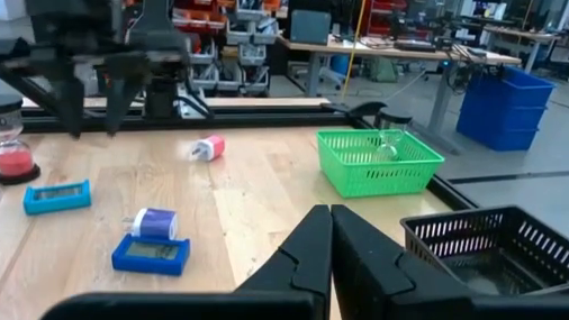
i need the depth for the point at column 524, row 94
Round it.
2.76 metres.

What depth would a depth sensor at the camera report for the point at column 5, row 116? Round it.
0.42 metres.

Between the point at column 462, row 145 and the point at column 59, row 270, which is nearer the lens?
The point at column 59, row 270.

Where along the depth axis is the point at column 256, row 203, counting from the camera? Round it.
0.46 metres.

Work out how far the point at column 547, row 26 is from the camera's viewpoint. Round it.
4.78 metres.

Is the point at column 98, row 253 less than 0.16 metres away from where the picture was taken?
No.

